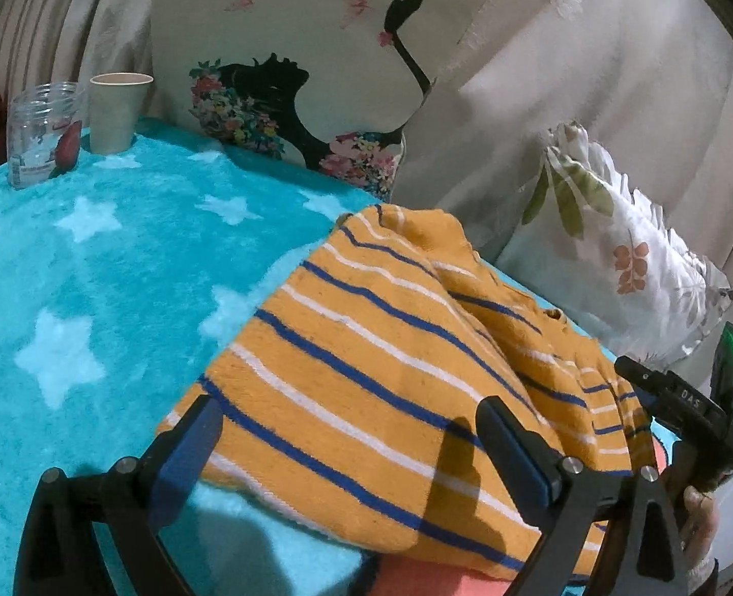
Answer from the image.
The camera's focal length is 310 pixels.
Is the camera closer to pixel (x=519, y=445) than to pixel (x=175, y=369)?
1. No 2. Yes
2. Yes
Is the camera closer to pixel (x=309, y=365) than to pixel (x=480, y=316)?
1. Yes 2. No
1. Yes
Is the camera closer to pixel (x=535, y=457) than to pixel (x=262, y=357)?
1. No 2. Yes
2. Yes
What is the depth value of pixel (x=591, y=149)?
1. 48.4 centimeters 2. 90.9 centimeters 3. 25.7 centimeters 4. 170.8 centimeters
3. 25.7 centimeters
